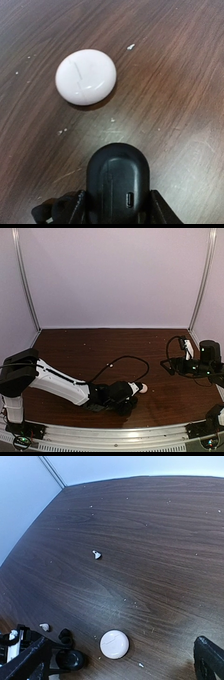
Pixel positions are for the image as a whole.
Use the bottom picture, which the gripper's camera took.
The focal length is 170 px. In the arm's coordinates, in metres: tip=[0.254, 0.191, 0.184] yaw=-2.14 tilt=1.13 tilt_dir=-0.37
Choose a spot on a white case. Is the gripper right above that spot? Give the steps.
White case: at (114, 644)
Going straight down, the gripper lands at: (168, 662)
Offset right in the image: about -0.078 m
Offset up in the image: about 0.035 m
Image right, in the arm's axes = (cos(yaw), sin(yaw)) = (cos(-2.14), sin(-2.14)) = (-0.539, -0.842)
Image up, in the arm's axes = (-sin(yaw), cos(yaw)) = (0.842, -0.539)
Move = offset right * image right + offset up * image up = -0.078 * (-0.539, -0.842) + 0.035 * (0.842, -0.539) = (0.072, 0.047) m
New position = tip + move = (0.254, 0.191) + (0.072, 0.047) = (0.326, 0.238) m
Length of the move = sqrt(0.072^2 + 0.047^2) = 0.086 m
Lined up (within 0.02 m)? 0.086 >= 0.02, so no
